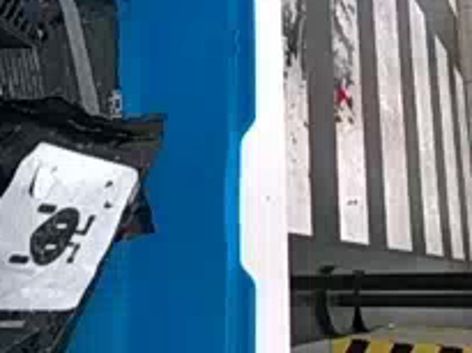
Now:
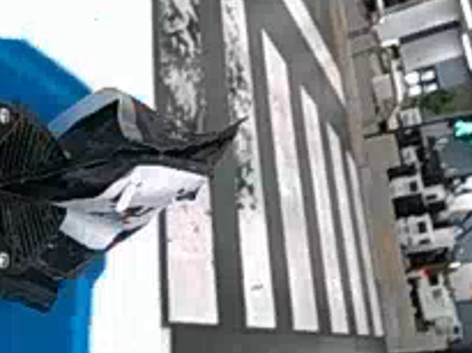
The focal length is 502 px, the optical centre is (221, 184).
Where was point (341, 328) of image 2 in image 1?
[436, 250]
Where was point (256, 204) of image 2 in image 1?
[354, 118]
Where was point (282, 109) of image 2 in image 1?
[386, 17]
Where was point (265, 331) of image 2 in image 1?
[358, 246]
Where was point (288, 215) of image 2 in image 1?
[387, 132]
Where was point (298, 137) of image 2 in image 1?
[402, 48]
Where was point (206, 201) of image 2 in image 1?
[303, 112]
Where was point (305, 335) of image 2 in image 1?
[397, 254]
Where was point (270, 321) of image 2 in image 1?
[364, 237]
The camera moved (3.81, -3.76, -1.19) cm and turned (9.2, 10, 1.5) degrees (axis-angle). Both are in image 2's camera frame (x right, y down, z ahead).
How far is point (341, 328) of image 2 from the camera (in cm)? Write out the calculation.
Same point in image 1: (436, 250)
Lens distortion: small
Without the rotation = (436, 250) rotated by (-9.2, -10, -1.5) degrees = (346, 324)
Disparity in x = 346 - 341 = 5 px, too small to triangulate
Depth by eye ≈ 416.1 cm
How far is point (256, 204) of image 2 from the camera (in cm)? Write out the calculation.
Same point in image 1: (354, 118)
Lens distortion: small
Without the rotation = (354, 118) rotated by (-9.2, -10, -1.5) degrees = (262, 198)
Disparity in x = 262 - 256 = 6 px, too small to triangulate
Depth by eye ≈ 295.1 cm
